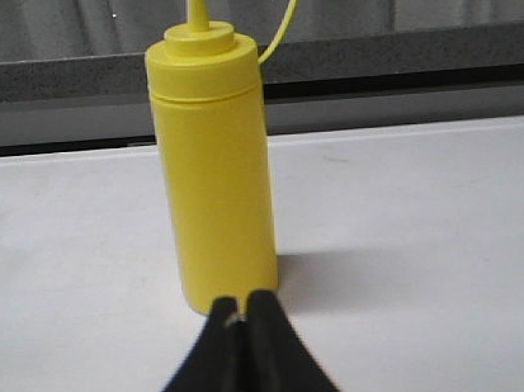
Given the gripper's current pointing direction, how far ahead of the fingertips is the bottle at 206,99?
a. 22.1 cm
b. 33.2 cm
a. 22.1 cm
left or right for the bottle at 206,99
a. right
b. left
b. left
